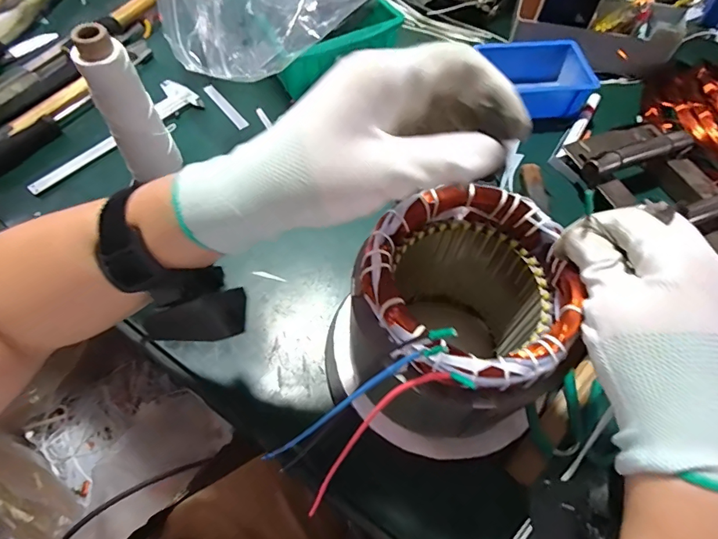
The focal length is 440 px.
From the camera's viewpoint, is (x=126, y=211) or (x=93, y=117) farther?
(x=93, y=117)

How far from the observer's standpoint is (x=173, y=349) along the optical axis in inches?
16.55

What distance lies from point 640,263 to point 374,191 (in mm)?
146

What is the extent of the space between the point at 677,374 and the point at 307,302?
13.04 inches

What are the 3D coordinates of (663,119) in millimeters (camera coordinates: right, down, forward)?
(400, -196, 577)

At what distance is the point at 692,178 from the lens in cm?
52.0

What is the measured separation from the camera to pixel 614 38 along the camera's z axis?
0.624 m

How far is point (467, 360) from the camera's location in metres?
0.244

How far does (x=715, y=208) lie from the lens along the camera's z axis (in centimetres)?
47.5

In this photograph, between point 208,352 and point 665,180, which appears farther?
point 665,180

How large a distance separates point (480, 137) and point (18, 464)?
868 mm

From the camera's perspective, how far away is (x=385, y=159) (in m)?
0.200

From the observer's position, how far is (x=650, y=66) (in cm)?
64.8

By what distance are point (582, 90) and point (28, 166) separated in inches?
27.42

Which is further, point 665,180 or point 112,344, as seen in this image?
point 112,344

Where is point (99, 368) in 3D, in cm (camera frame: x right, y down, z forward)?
(-52.5, 20.1, 89.1)

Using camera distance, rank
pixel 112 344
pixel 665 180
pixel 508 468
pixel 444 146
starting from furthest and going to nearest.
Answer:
pixel 112 344 → pixel 665 180 → pixel 508 468 → pixel 444 146

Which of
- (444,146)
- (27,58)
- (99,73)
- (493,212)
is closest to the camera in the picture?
(444,146)

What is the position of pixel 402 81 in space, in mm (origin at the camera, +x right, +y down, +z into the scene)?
(20, -85, 199)

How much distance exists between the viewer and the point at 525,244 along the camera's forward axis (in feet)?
1.037

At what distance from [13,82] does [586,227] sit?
72.9 centimetres

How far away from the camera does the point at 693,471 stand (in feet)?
0.639

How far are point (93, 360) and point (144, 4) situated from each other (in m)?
0.652
